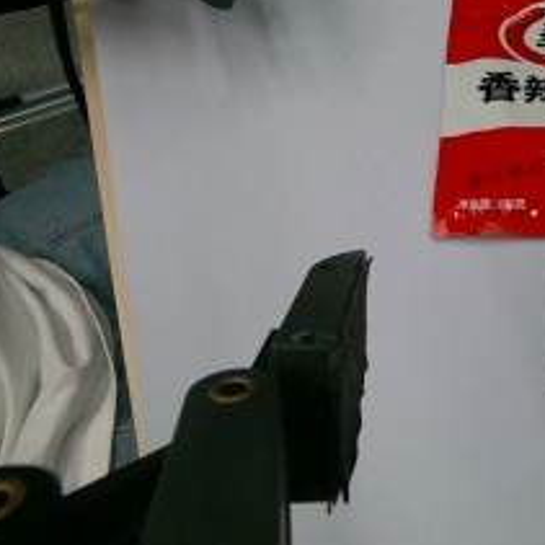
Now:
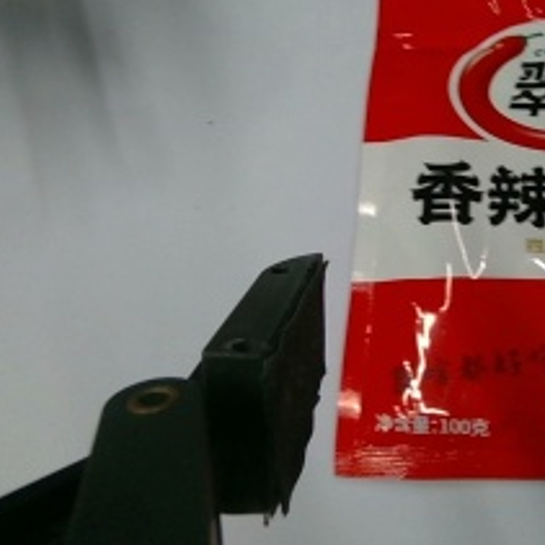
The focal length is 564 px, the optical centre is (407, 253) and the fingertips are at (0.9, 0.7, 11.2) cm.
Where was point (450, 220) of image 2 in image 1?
[501, 100]
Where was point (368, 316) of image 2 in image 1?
[451, 152]
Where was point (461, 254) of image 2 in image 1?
[508, 117]
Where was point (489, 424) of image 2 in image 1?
[526, 201]
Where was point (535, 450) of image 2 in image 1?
out of view
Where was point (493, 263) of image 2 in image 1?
[528, 121]
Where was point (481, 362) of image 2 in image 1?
[521, 168]
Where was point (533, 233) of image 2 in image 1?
out of view
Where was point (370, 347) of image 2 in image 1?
[454, 167]
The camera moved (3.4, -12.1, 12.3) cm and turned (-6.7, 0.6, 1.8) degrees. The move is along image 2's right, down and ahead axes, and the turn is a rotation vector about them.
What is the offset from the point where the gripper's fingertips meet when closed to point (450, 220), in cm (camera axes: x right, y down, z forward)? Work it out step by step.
Same point in image 1: (501, 100)
Lens distortion: small
With the camera's turn undone = (501, 100) rotated by (6.7, -0.6, -1.8) degrees = (492, 24)
Shift in y = 24 - 220 = -196 px
Pixels from centre = 24 - 253 = -229 px
Depth = (focal length · move down - pixels from centre · move ahead) / shift = (564 · (-12.1) - (-229) · 12.3) / (-196) = (-6824.4 - (-2816.7)) / (-196) = -4007.7 / (-196) = 20.4 cm
Right of the camera = (x - centre x) · depth / focal length = (450 - 407) · 20.4 / 564 = 1.6 cm
Down from the camera = (y - centre y) · depth / focal length = (220 - 253) · 20.4 / 564 = -1.2 cm
From the fingertips = (right, down, depth) - fingertips = (1.6, -1.2, 20.4) - (0.9, 0.7, 11.2) = (0.7, -1.9, 9.2) cm
If I closed now, would that point be between the fingertips? no
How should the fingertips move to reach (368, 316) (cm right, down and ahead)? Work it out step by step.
Same point in image 1: (451, 152)
Lens distortion: small
With the camera's turn undone = (451, 152) rotated by (6.7, -0.6, -1.8) degrees = (442, 81)
Shift in y = 81 - 316 = -235 px
Pixels from centre = 81 - 253 = -172 px
Depth = (focal length · move down - pixels from centre · move ahead) / shift = (564 · (-12.1) - (-172) · 12.3) / (-235) = (-6824.4 - (-2115.6)) / (-235) = -4708.8 / (-235) = 20.0 cm
Right of the camera = (x - centre x) · depth / focal length = (368 - 407) · 20.0 / 564 = -1.4 cm
Down from the camera = (y - centre y) · depth / focal length = (316 - 253) · 20.0 / 564 = 2.2 cm
From the fingertips = (right, down, depth) - fingertips = (-1.4, 2.2, 20.0) - (0.9, 0.7, 11.2) = (-2.3, 1.5, 8.8) cm
If I closed now, would that point be between the fingertips? no
